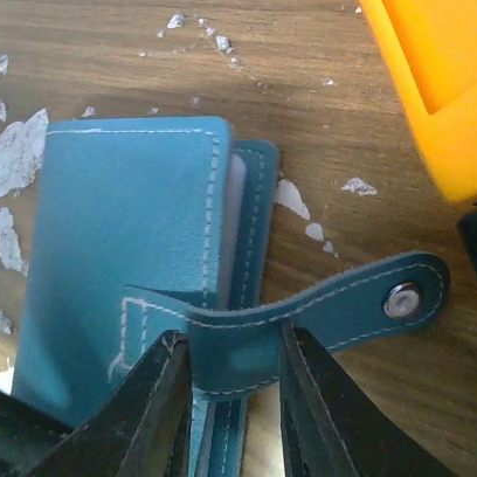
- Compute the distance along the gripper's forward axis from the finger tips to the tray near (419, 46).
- 1.1 centimeters
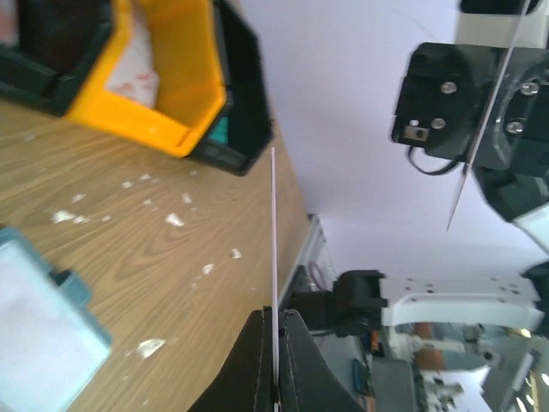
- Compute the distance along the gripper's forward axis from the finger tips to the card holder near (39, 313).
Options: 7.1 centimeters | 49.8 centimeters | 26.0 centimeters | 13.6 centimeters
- 7.1 centimeters
